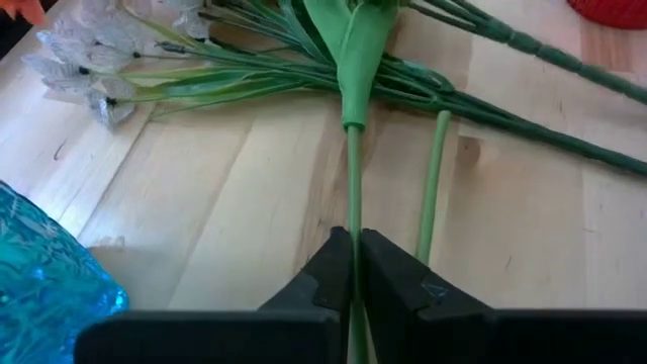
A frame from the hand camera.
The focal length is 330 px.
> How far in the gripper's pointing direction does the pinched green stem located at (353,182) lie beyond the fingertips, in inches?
0.4
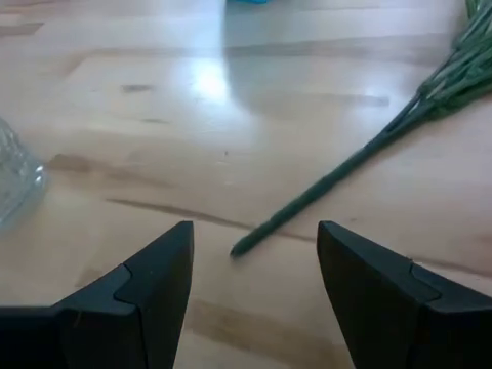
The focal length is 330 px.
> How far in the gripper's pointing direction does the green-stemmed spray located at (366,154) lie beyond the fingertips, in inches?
1.9
